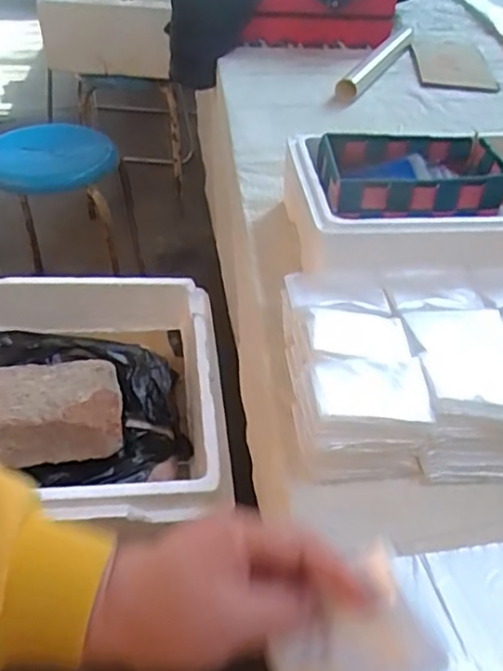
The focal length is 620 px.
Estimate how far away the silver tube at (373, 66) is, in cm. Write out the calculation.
Endpoints: (335, 99), (412, 32)
Real size ≈ 18.3 cm
Size in the image = sqrt((412 - 335)^2 + (99 - 32)^2) = 102 px
Distance = focal length * real size / size in the image = 620 * 18.3 / 102 = 111.2 cm
